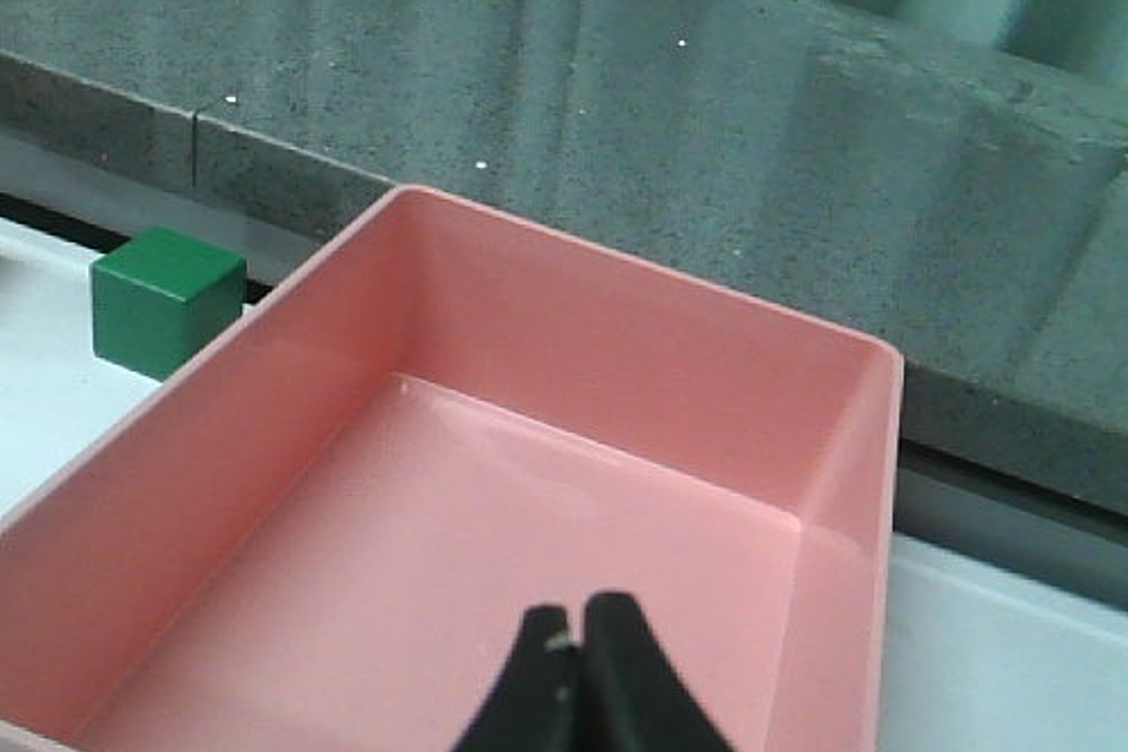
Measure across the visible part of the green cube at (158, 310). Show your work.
Actual span ≈ 6.6 cm
Edge pixels: (136, 371), (185, 237)
Apparent span = √((185 - 136)² + (371 - 237)²) = 143 px
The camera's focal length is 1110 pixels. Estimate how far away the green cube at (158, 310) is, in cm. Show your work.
Distance = focal length × actual span / apparent span = 1110 × 6.6 / 143 = 51.2 cm
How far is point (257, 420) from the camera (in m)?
0.412
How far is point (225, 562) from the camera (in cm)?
42.0
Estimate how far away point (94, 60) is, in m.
0.553
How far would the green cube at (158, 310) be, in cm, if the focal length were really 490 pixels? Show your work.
Distance = focal length × actual span / apparent span = 490 × 6.6 / 143 = 22.6 cm
